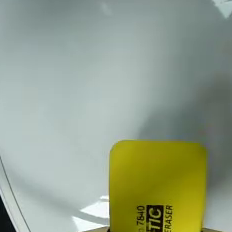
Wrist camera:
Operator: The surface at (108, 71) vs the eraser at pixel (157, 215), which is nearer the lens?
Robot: eraser at pixel (157, 215)
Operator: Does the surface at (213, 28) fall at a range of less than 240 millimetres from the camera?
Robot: yes
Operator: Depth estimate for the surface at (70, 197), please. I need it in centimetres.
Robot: 16.3
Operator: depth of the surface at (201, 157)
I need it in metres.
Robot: 0.089
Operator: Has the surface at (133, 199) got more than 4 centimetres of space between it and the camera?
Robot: yes
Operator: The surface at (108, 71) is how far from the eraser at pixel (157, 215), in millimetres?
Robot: 120
